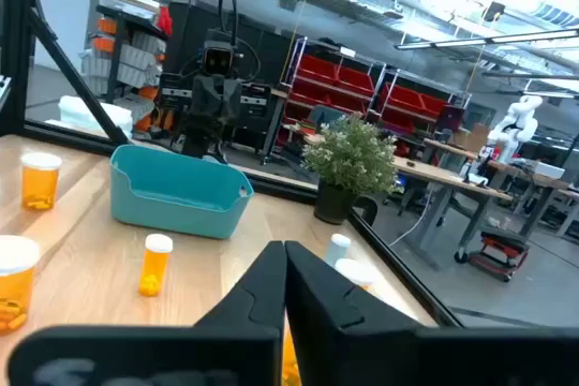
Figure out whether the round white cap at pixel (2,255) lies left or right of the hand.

left

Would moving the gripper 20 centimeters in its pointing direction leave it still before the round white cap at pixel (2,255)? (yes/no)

No.

